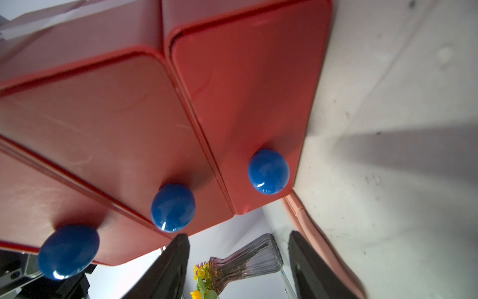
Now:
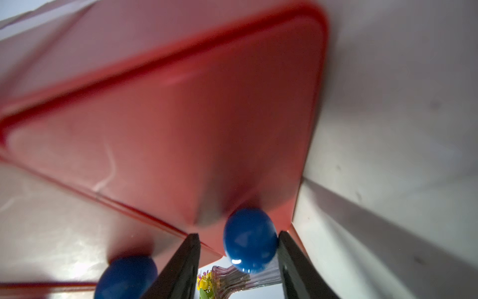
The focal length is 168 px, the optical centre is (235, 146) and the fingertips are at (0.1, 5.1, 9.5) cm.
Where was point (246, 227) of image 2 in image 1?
[267, 161]
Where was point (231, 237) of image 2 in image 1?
[255, 168]
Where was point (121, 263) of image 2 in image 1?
[172, 188]
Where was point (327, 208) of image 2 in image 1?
[327, 140]
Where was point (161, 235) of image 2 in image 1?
[203, 165]
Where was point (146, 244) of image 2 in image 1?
[190, 171]
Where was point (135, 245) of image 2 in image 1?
[184, 169]
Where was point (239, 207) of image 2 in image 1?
[261, 147]
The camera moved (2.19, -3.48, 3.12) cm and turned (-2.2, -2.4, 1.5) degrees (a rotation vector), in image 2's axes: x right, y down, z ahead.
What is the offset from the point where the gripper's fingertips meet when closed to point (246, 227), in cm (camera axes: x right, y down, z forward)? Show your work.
In image 1: (267, 161)
Lens distortion: small
With the camera's turn undone = (267, 161) rotated by (2.2, 2.4, -1.5) degrees = (275, 154)
Disparity in y = 154 - 227 = -73 px
Pixels from centre = 154 - 146 = 8 px
Depth = (focal length × move down - pixels from centre × move ahead) / disparity = (168 × (-3.48) - 8 × 3.12) / (-73) = (-584.64 - 24.96) / (-73) = -609.6 / (-73) = 8.4 cm
Right of the camera ≈ 0.5 cm
Down from the camera ≈ 3.7 cm
Offset = (right, down, depth) - fingertips = (0.5, 3.7, 8.4) - (0.1, 5.1, 9.5) = (0.4, -1.4, -1.1) cm
Would the fingertips close on that exact spot? maybe
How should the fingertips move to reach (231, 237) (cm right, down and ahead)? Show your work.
In image 1: (255, 168)
Lens distortion: small
With the camera's turn undone = (255, 168) rotated by (2.2, 2.4, -1.5) degrees = (263, 161)
Disparity in y = 161 - 237 = -76 px
Pixels from centre = 161 - 146 = 15 px
Depth = (focal length × move down - pixels from centre × move ahead) / disparity = (168 × (-3.48) - 15 × 3.12) / (-76) = (-584.64 - 46.8) / (-76) = -631.44 / (-76) = 8.3 cm
Right of the camera ≈ -0.2 cm
Down from the camera ≈ 4.2 cm
Offset = (right, down, depth) - fingertips = (-0.2, 4.2, 8.3) - (0.1, 5.1, 9.5) = (-0.3, -0.9, -1.2) cm
Would the fingertips close on that exact spot? maybe
